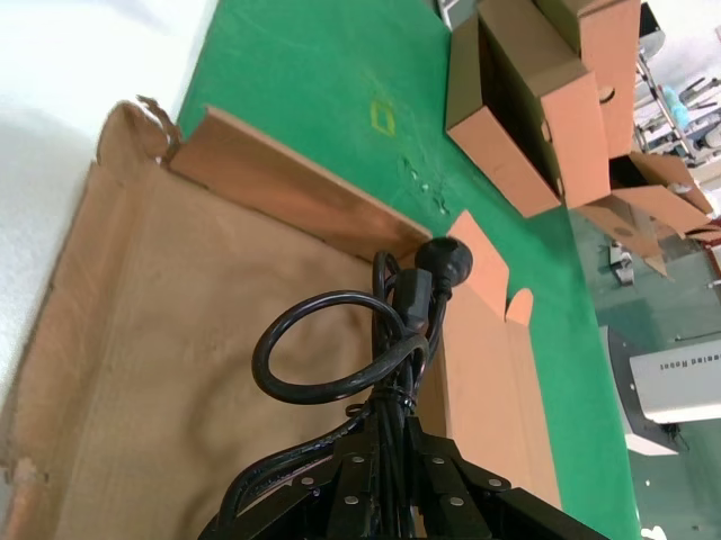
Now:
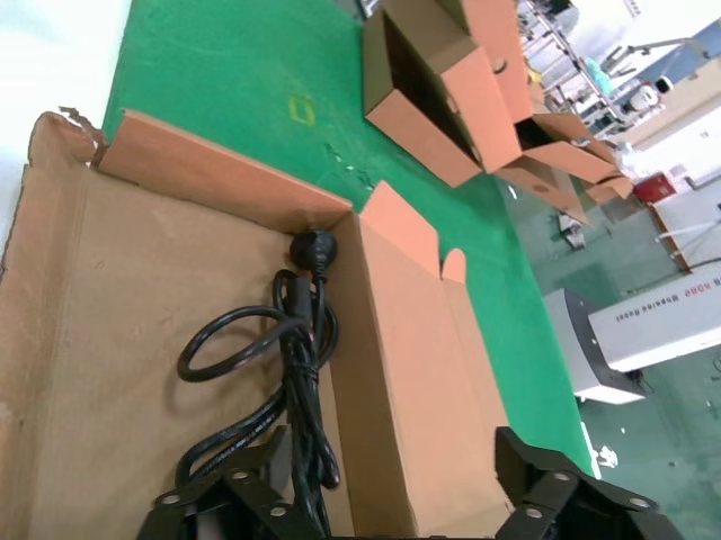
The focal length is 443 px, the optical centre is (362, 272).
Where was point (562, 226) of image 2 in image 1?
[612, 259]
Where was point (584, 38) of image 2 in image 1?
[665, 65]
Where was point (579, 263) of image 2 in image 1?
[622, 299]
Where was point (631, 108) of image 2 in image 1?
[705, 144]
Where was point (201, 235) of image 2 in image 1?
[265, 251]
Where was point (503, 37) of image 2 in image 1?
[616, 64]
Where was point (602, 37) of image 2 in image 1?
[684, 66]
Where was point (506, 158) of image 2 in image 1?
[592, 195]
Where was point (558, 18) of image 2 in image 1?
[641, 41]
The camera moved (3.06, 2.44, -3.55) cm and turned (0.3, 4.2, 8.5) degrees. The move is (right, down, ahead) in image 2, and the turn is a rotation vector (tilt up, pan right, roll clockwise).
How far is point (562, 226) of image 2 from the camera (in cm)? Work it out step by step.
In image 1: (612, 259)
Lens distortion: small
Corrected for the turn = (612, 259) rotated by (-0.3, -4.2, -8.5) degrees = (567, 229)
Parallax in x = 567 - 562 = 5 px, too small to triangulate
Estimated depth ≈ 368.2 cm
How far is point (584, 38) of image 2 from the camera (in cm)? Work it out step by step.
In image 1: (665, 65)
Lens distortion: small
Corrected for the turn = (665, 65) rotated by (-0.3, -4.2, -8.5) degrees = (587, 38)
Parallax in x = 587 - 584 = 3 px, too small to triangulate
Estimated depth ≈ 473.5 cm
